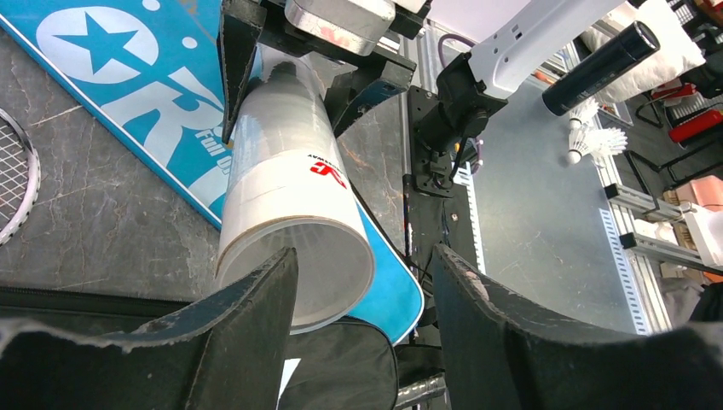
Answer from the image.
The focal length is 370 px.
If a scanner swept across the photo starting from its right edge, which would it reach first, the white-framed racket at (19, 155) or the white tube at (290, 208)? the white tube
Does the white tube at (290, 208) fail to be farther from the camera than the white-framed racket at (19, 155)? yes
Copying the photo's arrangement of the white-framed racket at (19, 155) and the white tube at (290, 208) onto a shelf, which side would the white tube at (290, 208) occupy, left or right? right
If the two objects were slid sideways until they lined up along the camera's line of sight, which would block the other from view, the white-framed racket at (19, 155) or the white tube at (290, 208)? the white tube
